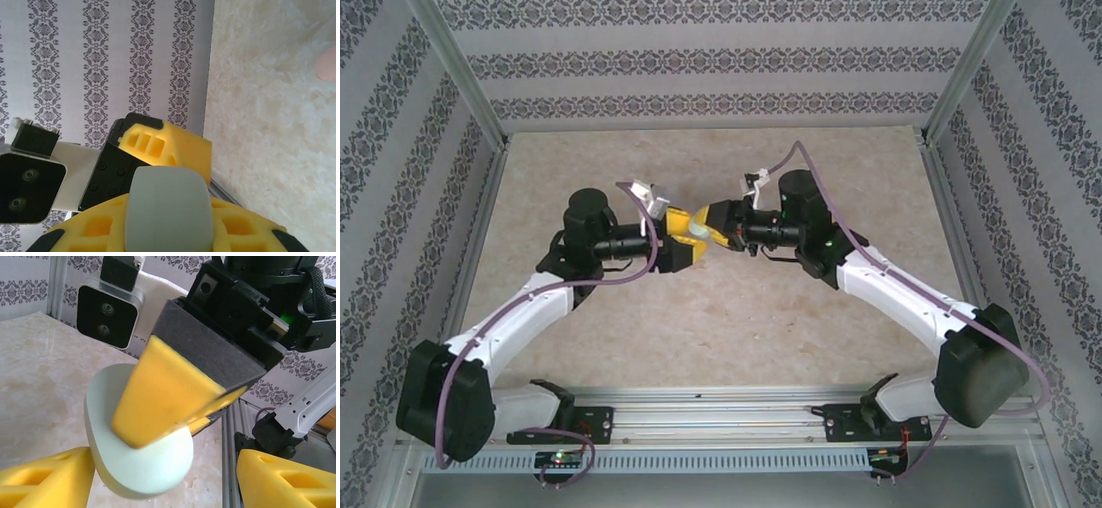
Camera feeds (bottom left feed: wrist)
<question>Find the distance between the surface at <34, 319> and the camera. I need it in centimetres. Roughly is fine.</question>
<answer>66 cm</answer>
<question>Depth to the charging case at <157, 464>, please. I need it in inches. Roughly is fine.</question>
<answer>3 in</answer>
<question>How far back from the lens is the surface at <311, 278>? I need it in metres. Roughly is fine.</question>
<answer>0.17 m</answer>
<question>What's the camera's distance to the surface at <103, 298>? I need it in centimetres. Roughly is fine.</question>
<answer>13 cm</answer>
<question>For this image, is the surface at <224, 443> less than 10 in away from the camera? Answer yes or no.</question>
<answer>no</answer>
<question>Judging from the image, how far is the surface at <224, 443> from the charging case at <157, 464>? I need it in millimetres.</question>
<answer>508 mm</answer>
